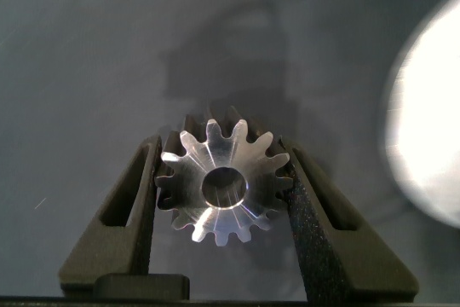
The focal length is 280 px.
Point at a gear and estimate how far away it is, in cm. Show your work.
Pixel: (224, 184)
Endpoints: (156, 182), (291, 182)
Span in the image = 291 - 156 = 135 px
Actual span: about 4.9 cm
Distance from the camera = focal length * actual span / span in the image = 280 * 4.9 / 135 = 10.2 cm
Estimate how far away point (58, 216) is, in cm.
17.2
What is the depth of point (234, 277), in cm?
17.9
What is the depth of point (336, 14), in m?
0.13
